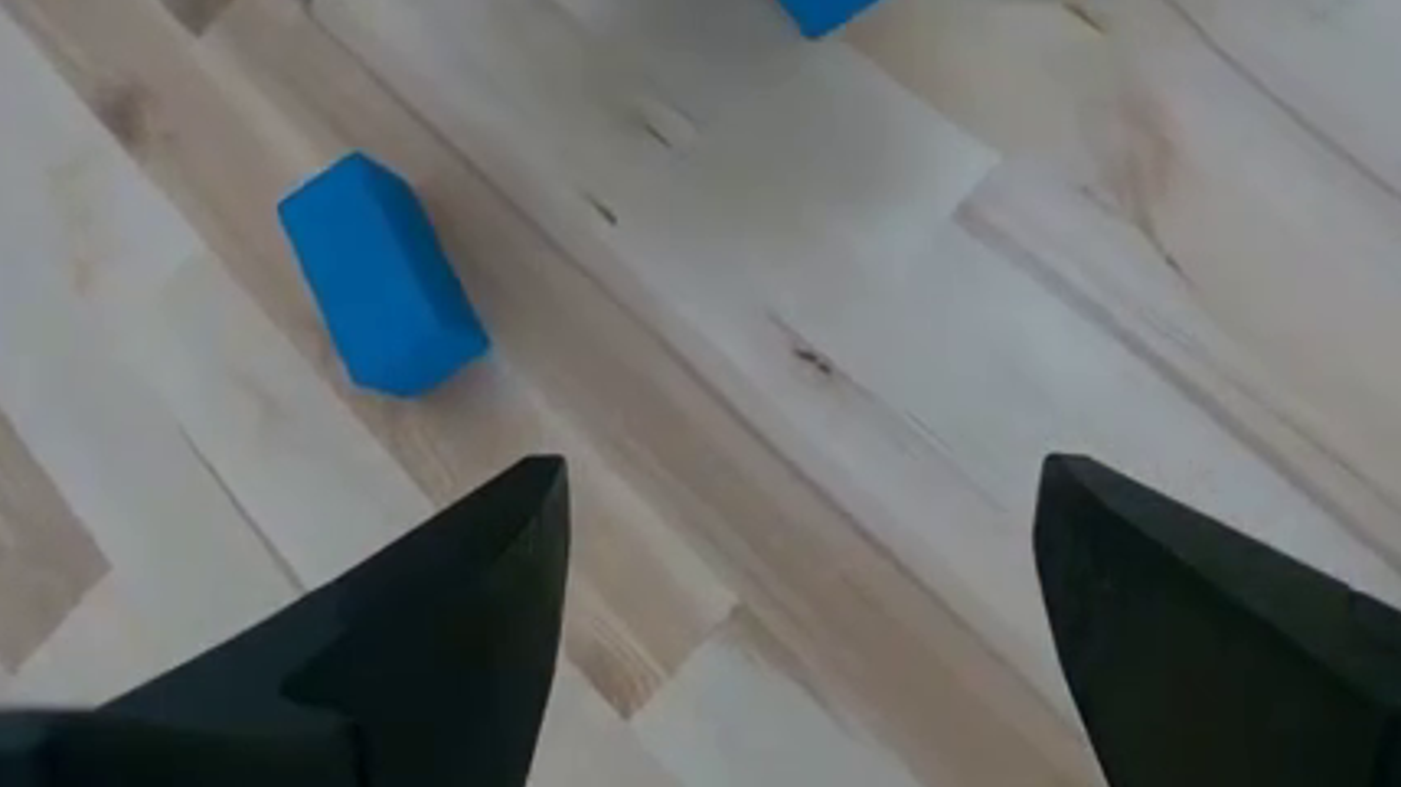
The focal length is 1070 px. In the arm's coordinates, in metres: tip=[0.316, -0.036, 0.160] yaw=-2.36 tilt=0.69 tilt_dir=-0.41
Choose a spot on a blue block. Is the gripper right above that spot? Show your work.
Blue block: at (393, 305)
Where the gripper would land: (951, 581)
Gap right in the image ~ -0.138 m
Gap up in the image ~ 0.072 m
Image right, in the arm's axes = (cos(yaw), sin(yaw)) = (cos(-2.36), sin(-2.36)) = (-0.710, -0.704)
Image up, in the arm's axes = (-sin(yaw), cos(yaw)) = (0.704, -0.710)
Move = gap right * image right + gap up * image up = -0.138 * (-0.710, -0.704) + 0.072 * (0.704, -0.710) = (0.149, 0.046) m
Goal = tip + move = (0.316, -0.036) + (0.149, 0.046) = (0.465, 0.010) m
Distance to move = sqrt(0.149**2 + 0.046**2) = 0.156 m
Lined up (within 0.02 m)? 0.156 >= 0.02, so no
